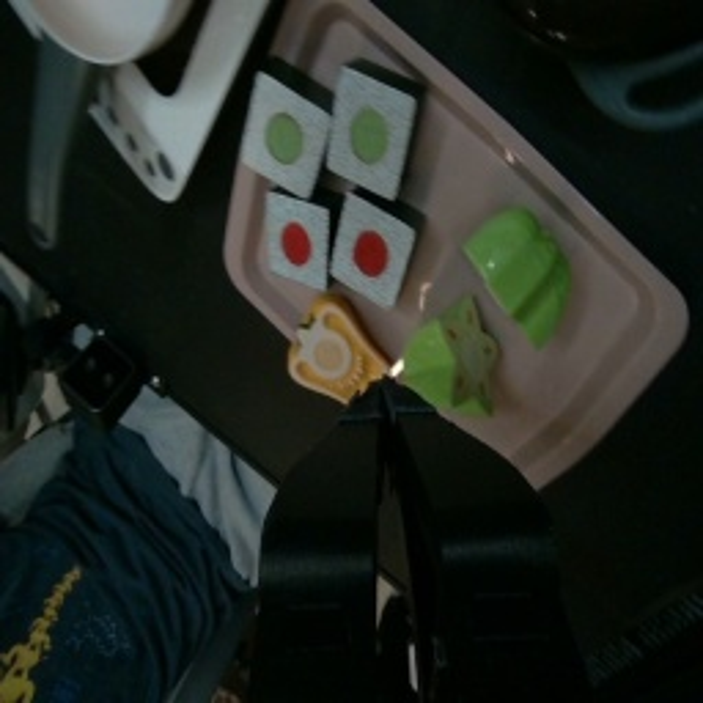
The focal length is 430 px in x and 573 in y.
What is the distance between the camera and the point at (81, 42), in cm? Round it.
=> 22 cm or so.
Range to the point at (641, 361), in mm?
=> Looks like 209 mm.
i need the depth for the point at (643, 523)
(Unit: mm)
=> The point at (643, 523) sits about 246 mm away.
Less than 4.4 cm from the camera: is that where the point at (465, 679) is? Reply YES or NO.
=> NO
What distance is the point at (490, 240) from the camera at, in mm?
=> Maybe 196 mm.
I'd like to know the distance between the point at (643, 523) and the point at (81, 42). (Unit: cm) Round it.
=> It's about 36 cm.
